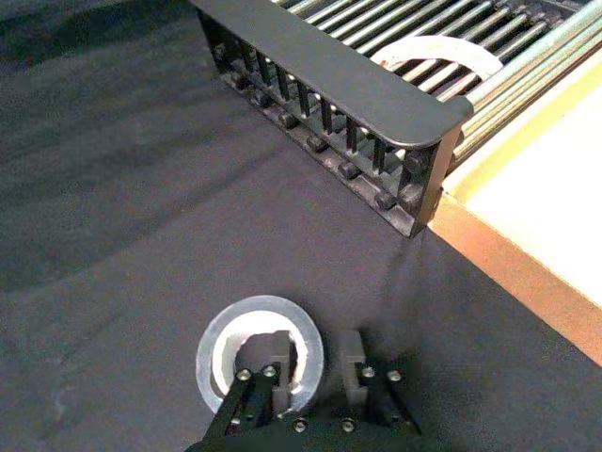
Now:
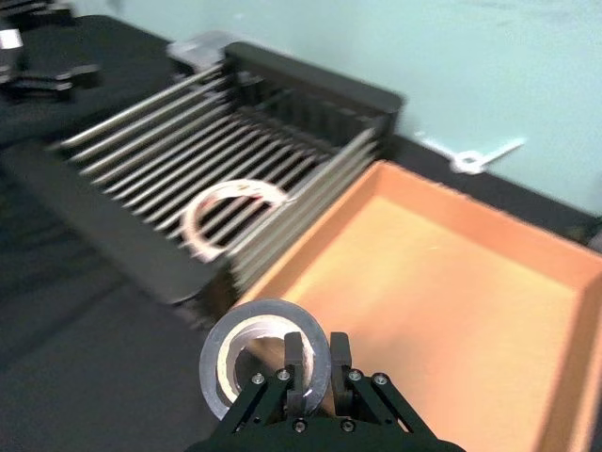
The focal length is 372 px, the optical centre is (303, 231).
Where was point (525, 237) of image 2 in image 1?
out of view
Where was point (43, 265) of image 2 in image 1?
[201, 121]
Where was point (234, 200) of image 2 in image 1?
[421, 62]
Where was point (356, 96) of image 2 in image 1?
out of view
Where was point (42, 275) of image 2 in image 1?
[201, 131]
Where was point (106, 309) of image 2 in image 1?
[269, 173]
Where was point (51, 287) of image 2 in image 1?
[210, 145]
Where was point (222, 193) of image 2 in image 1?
[407, 53]
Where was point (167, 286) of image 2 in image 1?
[391, 127]
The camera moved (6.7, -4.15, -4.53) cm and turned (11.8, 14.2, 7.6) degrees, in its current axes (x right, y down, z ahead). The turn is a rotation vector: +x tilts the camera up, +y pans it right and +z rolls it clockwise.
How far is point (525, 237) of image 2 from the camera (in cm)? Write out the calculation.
Same point in image 1: out of view, so can't triangulate
Depth: about 29.7 cm
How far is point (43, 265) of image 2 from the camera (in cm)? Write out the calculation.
Same point in image 1: (201, 121)
Lens distortion: small
Corrected for the turn = (201, 121) rotated by (-11.8, -14.2, -7.6) degrees = (88, 215)
Disparity in y = 215 - 265 = -50 px
Pixels from centre = 215 - 231 = -16 px
Depth = (focal length * move down - pixels from centre * move ahead) / disparity = (372 * (-4.15) - (-16) * (-4.53)) / (-50) = (-1543.8 - 72.48) / (-50) = -1616.28 / (-50) = 32.3 cm
